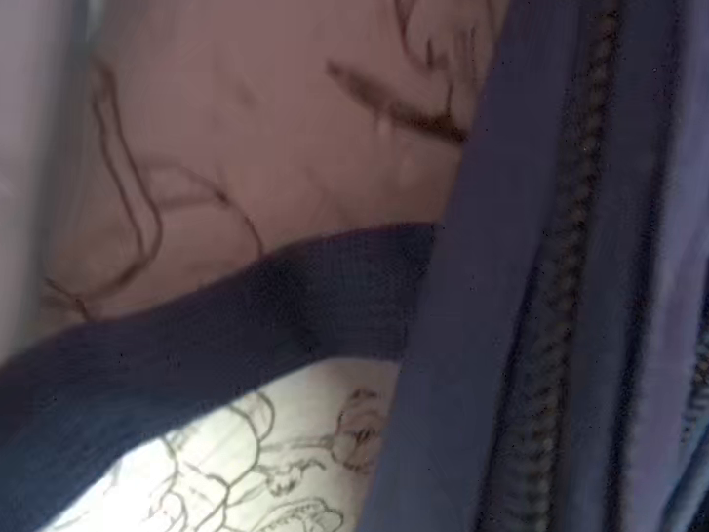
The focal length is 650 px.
Can you tell how far point [194, 156] is from the camera? Use a full sentence.
Answer: The depth of point [194, 156] is 103 millimetres.
How far is point [279, 318] from point [293, 193]? Use a full sentence.
Answer: The real-world distance between point [279, 318] and point [293, 193] is approximately 19 millimetres.
From this vantage point, how far off is point [293, 193]? Use a full sentence.
Answer: The z-distance from the camera to point [293, 193] is 113 millimetres.
Please determine how far apart point [252, 12] and point [206, 240] are. Use a full sentence.
Answer: Taking depth into account, point [252, 12] and point [206, 240] are 31 millimetres apart.
What is the direct line distance between point [194, 156] and point [101, 307]? Use a full sentence.
Answer: As the crow flies, point [194, 156] to point [101, 307] is 24 millimetres.
depth of point [252, 12]
Use a full sentence.
Answer: Point [252, 12] sits 101 millimetres from the camera.
distance camera point [206, 240]
Use a full sentence.
Answer: Seen from the camera, point [206, 240] lies at a depth of 108 millimetres.
